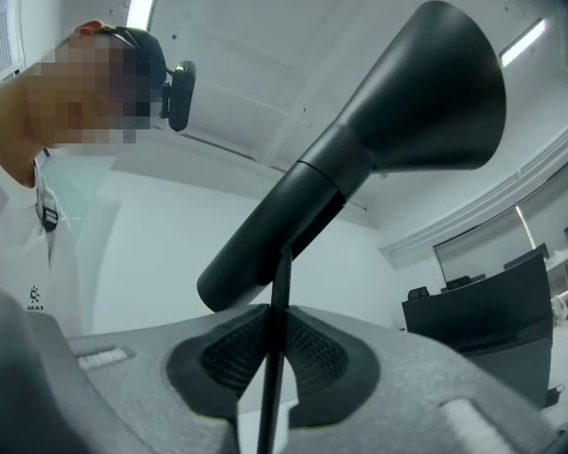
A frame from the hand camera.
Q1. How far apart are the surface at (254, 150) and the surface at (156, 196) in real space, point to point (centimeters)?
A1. 179.2 centimeters

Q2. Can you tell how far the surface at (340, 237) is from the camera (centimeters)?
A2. 260.0 centimeters

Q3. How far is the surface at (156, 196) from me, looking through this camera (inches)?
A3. 54.3 inches

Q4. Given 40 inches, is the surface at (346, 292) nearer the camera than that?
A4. no

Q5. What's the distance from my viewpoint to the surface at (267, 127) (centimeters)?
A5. 225.4 centimeters

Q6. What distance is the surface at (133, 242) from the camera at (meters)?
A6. 1.093 meters

